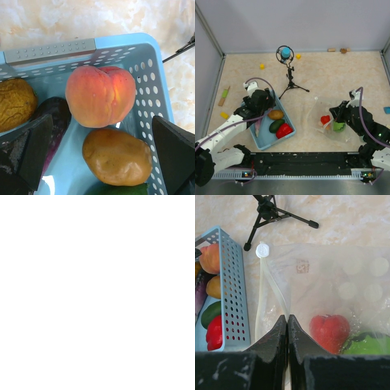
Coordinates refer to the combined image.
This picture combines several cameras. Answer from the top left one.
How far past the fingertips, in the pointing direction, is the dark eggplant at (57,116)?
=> Roughly 3.1 cm
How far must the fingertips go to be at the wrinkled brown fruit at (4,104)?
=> Roughly 10.5 cm
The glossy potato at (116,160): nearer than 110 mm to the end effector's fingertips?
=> Yes
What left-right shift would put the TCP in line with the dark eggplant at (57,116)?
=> 4.9 cm to the left
